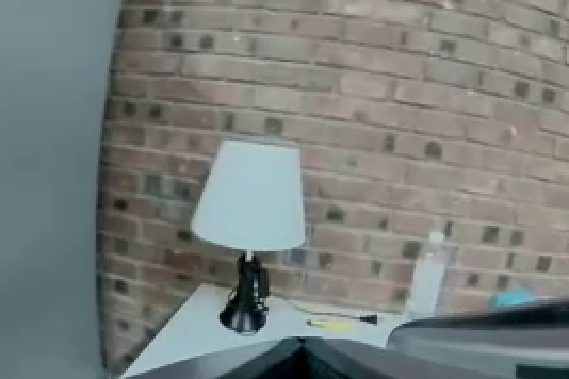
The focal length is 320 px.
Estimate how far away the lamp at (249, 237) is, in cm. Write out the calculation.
Real size: about 18.1 cm
Edges: (199, 237), (303, 237)
Apparent size = 303 - 199 = 104 px
Depth = focal length * real size / apparent size = 320 * 18.1 / 104 = 55.7 cm
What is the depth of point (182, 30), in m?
0.707
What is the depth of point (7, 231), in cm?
43.7
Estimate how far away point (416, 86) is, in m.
0.676
